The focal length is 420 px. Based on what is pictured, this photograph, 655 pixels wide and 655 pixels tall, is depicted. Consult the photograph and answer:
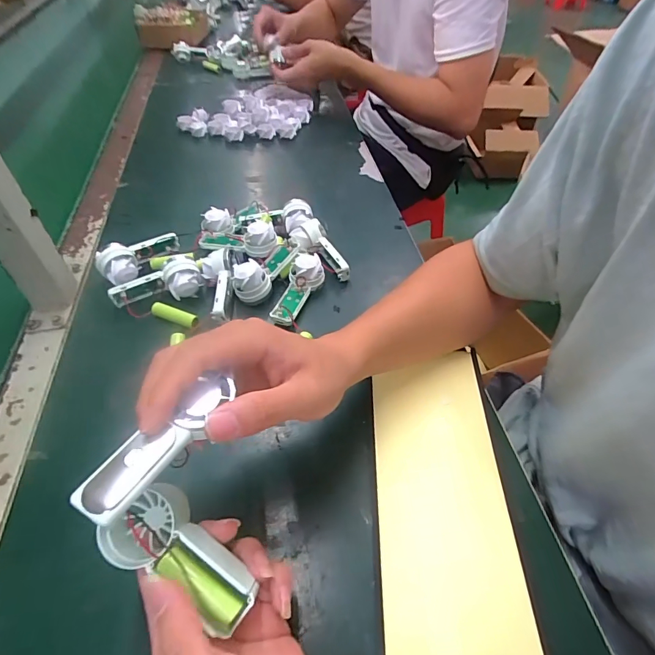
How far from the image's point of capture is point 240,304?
0.456 meters

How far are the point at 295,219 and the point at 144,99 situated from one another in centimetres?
53.5

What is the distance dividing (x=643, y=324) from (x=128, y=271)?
1.514 ft

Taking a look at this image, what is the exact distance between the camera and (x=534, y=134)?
182.7cm

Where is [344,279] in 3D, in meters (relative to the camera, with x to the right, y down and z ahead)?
(0.020, -0.055, 0.491)

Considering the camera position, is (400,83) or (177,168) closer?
(177,168)

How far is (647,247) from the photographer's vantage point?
9.14 inches

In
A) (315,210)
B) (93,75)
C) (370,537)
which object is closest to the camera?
(370,537)

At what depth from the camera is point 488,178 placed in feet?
5.983

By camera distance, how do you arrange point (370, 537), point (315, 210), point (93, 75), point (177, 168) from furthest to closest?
point (93, 75)
point (177, 168)
point (315, 210)
point (370, 537)

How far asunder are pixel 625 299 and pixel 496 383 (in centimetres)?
30.6

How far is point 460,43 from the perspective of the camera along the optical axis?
697 millimetres

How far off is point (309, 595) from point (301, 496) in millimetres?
67

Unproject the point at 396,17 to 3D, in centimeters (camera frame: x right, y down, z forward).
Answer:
(14.3, -63.8, 86.2)

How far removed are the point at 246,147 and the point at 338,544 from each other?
62.2cm

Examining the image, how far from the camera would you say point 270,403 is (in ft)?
0.771

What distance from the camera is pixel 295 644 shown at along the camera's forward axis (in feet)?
0.804

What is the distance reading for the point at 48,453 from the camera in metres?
0.352

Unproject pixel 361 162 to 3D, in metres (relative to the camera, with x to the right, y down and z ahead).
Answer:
(0.056, -0.272, 0.691)

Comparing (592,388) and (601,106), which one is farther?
(592,388)

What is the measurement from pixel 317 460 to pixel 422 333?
141mm

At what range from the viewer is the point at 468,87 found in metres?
0.745

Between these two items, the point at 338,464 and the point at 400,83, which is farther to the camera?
the point at 400,83
